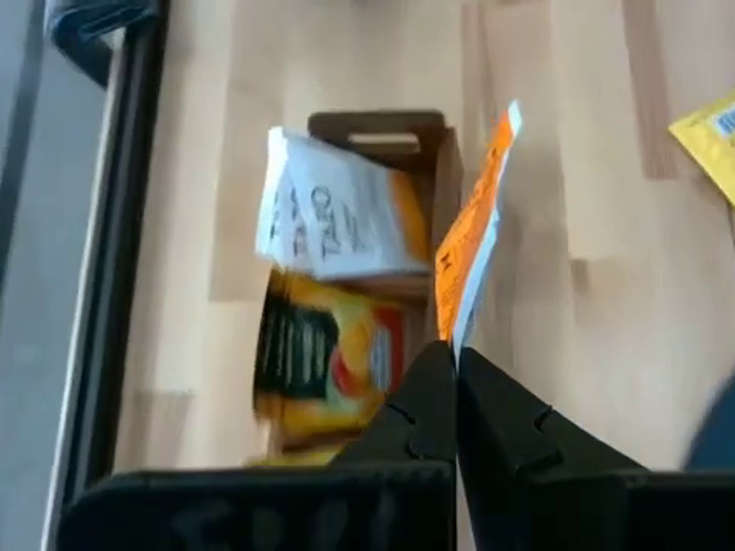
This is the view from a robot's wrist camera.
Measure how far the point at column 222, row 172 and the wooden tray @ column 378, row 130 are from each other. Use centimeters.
About 13.8 cm.

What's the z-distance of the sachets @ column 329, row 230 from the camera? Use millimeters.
About 236 mm.

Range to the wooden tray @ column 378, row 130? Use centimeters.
About 24.8 cm.

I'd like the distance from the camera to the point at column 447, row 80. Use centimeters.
About 31.3 cm.

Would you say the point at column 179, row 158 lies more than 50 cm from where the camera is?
No.

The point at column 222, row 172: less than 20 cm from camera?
No.

